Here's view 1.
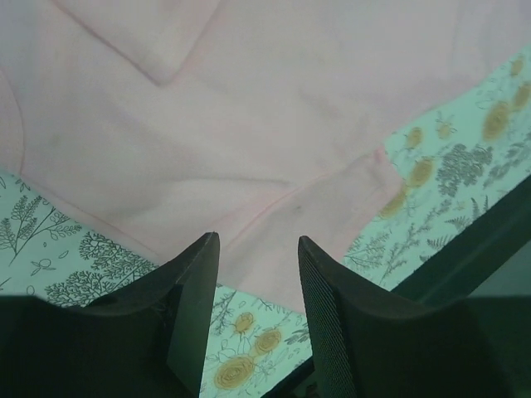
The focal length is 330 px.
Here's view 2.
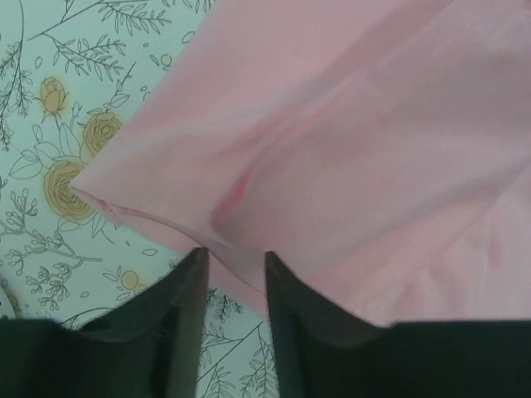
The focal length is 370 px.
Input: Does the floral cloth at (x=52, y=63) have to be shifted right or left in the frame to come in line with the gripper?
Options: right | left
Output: right
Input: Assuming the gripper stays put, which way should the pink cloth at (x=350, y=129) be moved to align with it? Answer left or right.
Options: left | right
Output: left
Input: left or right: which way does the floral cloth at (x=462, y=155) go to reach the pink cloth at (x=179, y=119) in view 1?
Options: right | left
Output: left
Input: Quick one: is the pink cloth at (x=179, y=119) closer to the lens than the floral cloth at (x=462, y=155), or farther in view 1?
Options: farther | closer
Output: closer
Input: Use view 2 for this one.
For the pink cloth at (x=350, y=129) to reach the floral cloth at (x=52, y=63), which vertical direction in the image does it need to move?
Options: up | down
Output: up
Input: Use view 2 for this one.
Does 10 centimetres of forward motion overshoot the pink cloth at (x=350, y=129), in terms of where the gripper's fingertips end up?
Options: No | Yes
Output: Yes
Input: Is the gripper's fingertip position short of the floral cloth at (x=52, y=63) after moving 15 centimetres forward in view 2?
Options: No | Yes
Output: No
